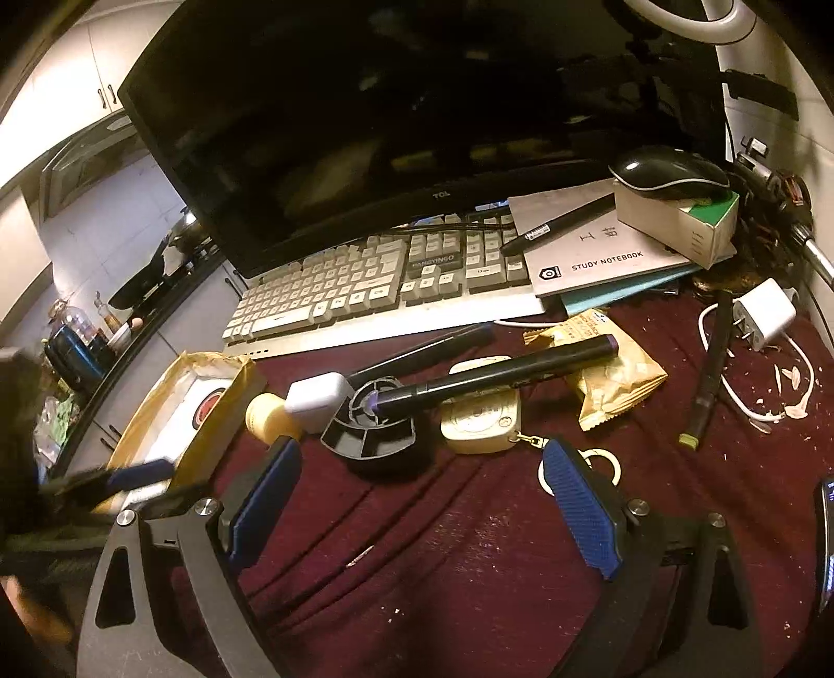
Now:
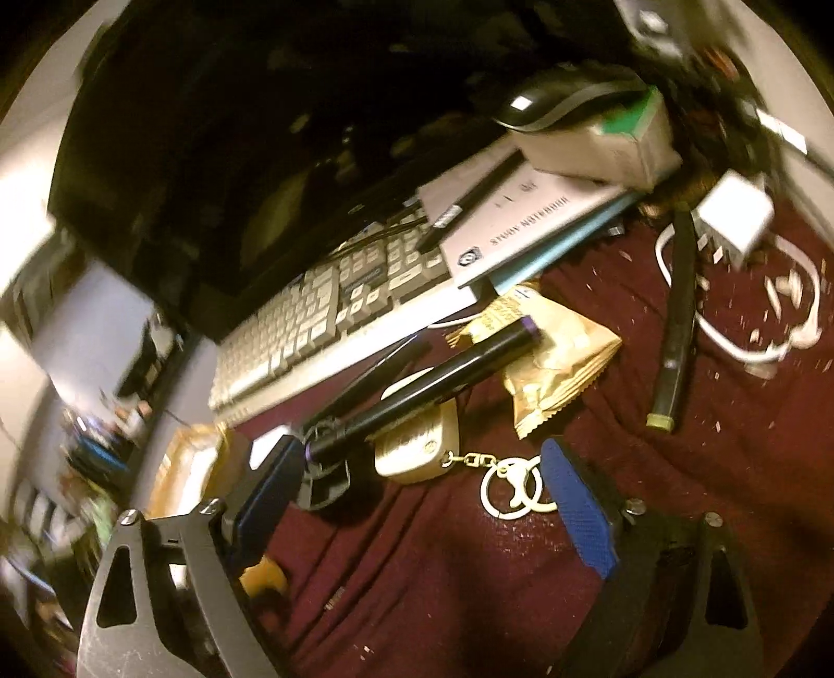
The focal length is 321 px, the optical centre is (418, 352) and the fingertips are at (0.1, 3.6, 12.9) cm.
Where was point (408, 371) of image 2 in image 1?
[472, 354]
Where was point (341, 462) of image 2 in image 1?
[407, 419]
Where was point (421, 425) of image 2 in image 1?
[496, 402]
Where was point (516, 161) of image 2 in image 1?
[605, 208]
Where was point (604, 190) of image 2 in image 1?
[672, 256]
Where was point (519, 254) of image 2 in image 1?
[593, 285]
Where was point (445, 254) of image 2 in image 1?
[527, 263]
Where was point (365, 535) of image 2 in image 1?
[410, 496]
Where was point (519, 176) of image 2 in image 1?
[605, 220]
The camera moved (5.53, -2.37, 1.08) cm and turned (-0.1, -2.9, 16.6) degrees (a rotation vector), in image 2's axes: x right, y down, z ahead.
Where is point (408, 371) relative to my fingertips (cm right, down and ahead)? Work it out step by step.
Same point in image 1: (472, 354)
Lens distortion: small
With the camera's turn undone = (472, 354) rotated by (0.1, 2.9, -16.6) degrees = (487, 335)
Shift in x = 487 − 408 = 79 px
Pixels from centre = 487 − 418 = 69 px
Depth = (focal length × move right − pixels from centre × move ahead) / shift = (321 × 5.53 − 69 × 1.08) / 79 = (1775.13 − 74.52) / 79 = 1700.61 / 79 = 21.5 cm
Right of the camera = (x − centre x) × depth / focal length = (408 − 418) × 21.5 / 321 = -0.7 cm
Down from the camera = (y − centre y) × depth / focal length = (371 − 352) × 21.5 / 321 = 1.3 cm
Offset = (right, down, depth) − fingertips = (-0.7, 1.3, 21.5) − (0.1, 3.6, 12.9) = (-0.8, -2.3, 8.6) cm
Between the fingers? no
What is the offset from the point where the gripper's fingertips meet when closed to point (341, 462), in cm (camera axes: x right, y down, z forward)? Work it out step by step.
Same point in image 1: (407, 419)
Lens distortion: small
With the camera's turn undone = (407, 419) rotated by (0.1, 2.9, -16.6) degrees = (443, 417)
Shift in x = 443 − 341 = 102 px
Pixels from centre = 443 − 418 = 25 px
Depth = (focal length × move right − pixels from centre × move ahead) / shift = (321 × 5.53 − 25 × 1.08) / 102 = (1775.13 − 27) / 102 = 1748.13 / 102 = 17.1 cm
Right of the camera ≈ -4.4 cm
Down from the camera ≈ 6.3 cm
Offset = (right, down, depth) − fingertips = (-4.4, 6.3, 17.1) − (0.1, 3.6, 12.9) = (-4.5, 2.7, 4.2) cm
Between the fingers? no
